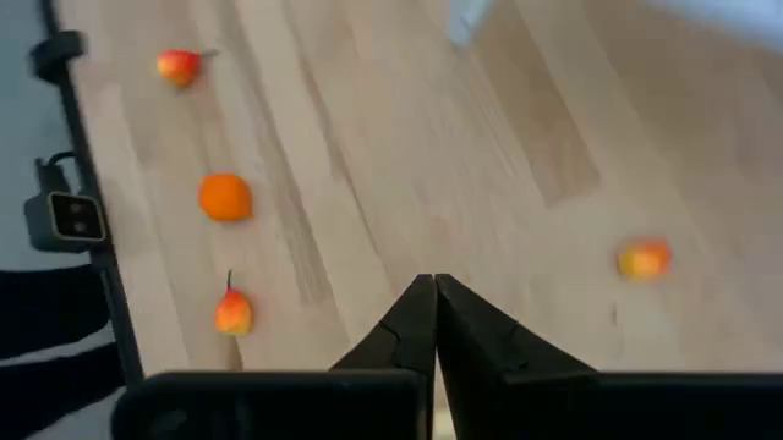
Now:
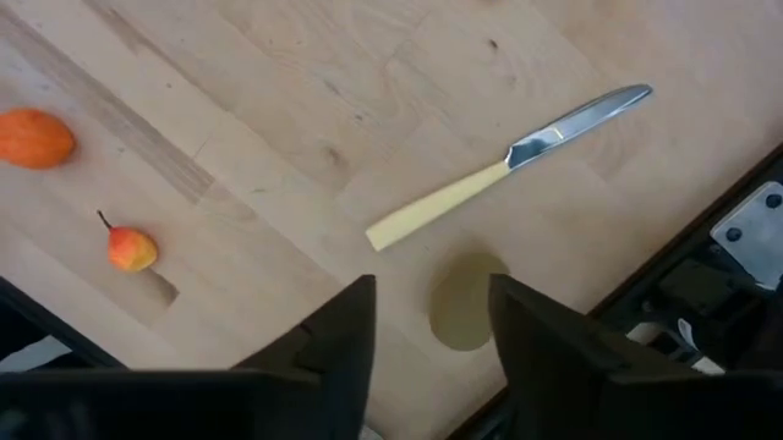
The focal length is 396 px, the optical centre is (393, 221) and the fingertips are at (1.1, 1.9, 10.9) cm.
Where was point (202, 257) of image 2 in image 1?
[282, 349]
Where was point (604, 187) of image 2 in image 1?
out of view
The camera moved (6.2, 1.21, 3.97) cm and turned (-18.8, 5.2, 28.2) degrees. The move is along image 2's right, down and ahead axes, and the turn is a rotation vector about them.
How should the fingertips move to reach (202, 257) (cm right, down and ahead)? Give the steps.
Match in image 1: (282, 349)
Lens distortion: small
Corrected for the turn = (282, 349) rotated by (18.8, -5.2, -28.2) degrees = (293, 264)
Shift in x = 293 - 202 = 91 px
Pixels from centre = 293 - 393 = -100 px
Depth = (focal length · move right - pixels from centre · move ahead) / shift = (396 · 6.2 - (-100) · 3.97) / 91 = (2455.2 - (-397)) / 91 = 2852.2 / 91 = 31.3 cm
Right of the camera = (x - centre x) · depth / focal length = (202 - 393) · 31.3 / 396 = -15.1 cm
Down from the camera = (y - centre y) · depth / focal length = (257 - 221) · 31.3 / 396 = 2.8 cm
Offset = (right, down, depth) - fingertips = (-15.1, 2.8, 31.3) - (1.1, 1.9, 10.9) = (-16.2, 0.9, 20.4) cm
Between the fingers? no
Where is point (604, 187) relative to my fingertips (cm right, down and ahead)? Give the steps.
Match in image 1: out of view, so can't triangulate
Depth by eye ≈ 28.3 cm
Right of the camera = (x - centre x) · depth / focal length = (604 - 393) · 28.3 / 396 = 15.1 cm
Down from the camera = (y - centre y) · depth / focal length = (187 - 221) · 28.3 / 396 = -2.4 cm
Offset = (right, down, depth) - fingertips = (15.1, -2.4, 28.3) - (1.1, 1.9, 10.9) = (14.0, -4.3, 17.4) cm
Between the fingers? no
